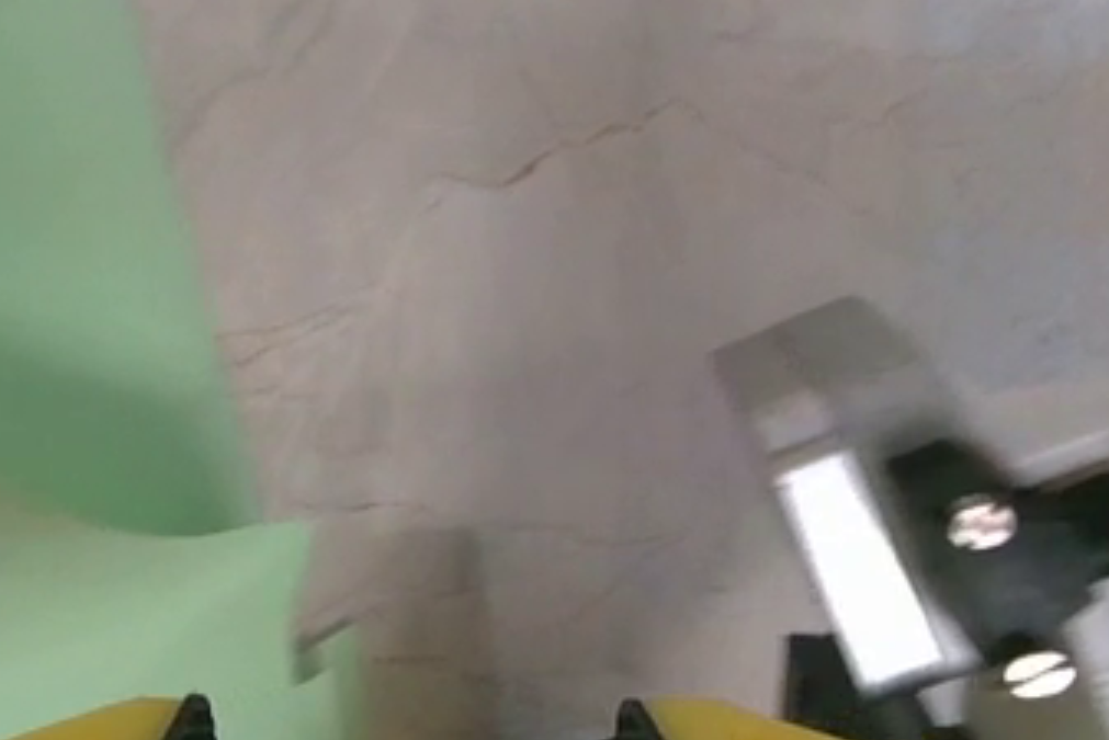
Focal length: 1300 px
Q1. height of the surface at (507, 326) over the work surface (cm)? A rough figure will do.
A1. 0 centimetres.

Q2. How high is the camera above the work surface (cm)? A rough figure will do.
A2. 13 centimetres.

